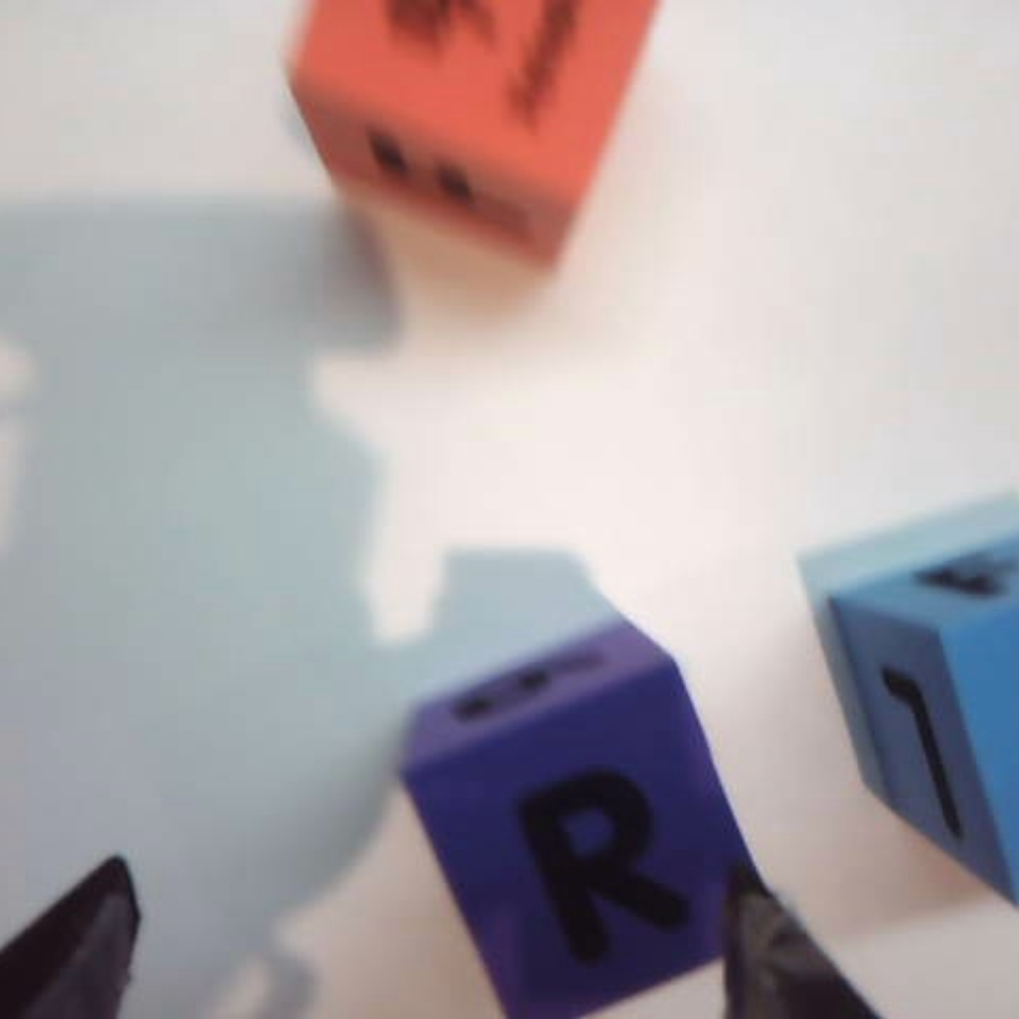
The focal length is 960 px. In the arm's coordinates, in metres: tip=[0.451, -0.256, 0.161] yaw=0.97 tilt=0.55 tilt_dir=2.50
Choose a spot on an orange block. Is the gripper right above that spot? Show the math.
Orange block: at (470, 107)
Where the gripper would land: (452, 756)
Gap right in the picture: about 0.000 m
Gap up in the picture: about 0.104 m
Picture right, in the arm's axes = (cos(yaw), sin(yaw)) = (cos(0.97), sin(0.97)) = (0.565, 0.825)
Picture up, in the arm's axes = (-sin(yaw), cos(yaw)) = (-0.825, 0.565)
Move = gap right * picture right + gap up * picture up = 0.000 * (0.565, 0.825) + 0.104 * (-0.825, 0.565) = (-0.086, 0.059) m
Goal = tip + move = (0.451, -0.256) + (-0.086, 0.059) = (0.365, -0.197) m
Length of the move = sqrt((-0.086)^2 + 0.059^2) = 0.104 m
Lined up (within 0.02 m)? 0.104 >= 0.02, so no
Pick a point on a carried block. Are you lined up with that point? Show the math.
Carried block: at (1017, 663)
Where the gripper would land: (452, 756)
Gap right in the picture: about 0.095 m
Gap up in the picture: about 0.018 m
Picture right, in the arm's axes = (cos(yaw), sin(yaw)) = (cos(0.97), sin(0.97)) = (0.565, 0.825)
Picture up, in the arm's axes = (-sin(yaw), cos(yaw)) = (-0.825, 0.565)
Move = gap right * picture right + gap up * picture up = 0.095 * (0.565, 0.825) + 0.018 * (-0.825, 0.565) = (0.039, 0.089) m
Goal = tip + move = (0.451, -0.256) + (0.039, 0.089) = (0.490, -0.167) m
Length of the move = sqrt(0.039^2 + 0.089^2) = 0.097 m
Lined up (within 0.02 m)? 0.097 >= 0.02, so no
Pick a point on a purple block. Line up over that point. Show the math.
Purple block: at (574, 812)
Where the gripper would land: (452, 756)
Gap right in the picture: about 0.021 m
Gap up in the picture: about -0.009 m
Picture right, in the arm's axes = (cos(yaw), sin(yaw)) = (cos(0.97), sin(0.97)) = (0.565, 0.825)
Picture up, in the arm's axes = (-sin(yaw), cos(yaw)) = (-0.825, 0.565)
Move = gap right * picture right + gap up * picture up = 0.021 * (0.565, 0.825) + (-0.009) * (-0.825, 0.565) = (0.019, 0.012) m
Goal = tip + move = (0.451, -0.256) + (0.019, 0.012) = (0.470, -0.244) m
Length of the move = sqrt(0.019^2 + 0.012^2) = 0.022 m
Lined up already (within 0.02 m)? 0.022 >= 0.02, so no
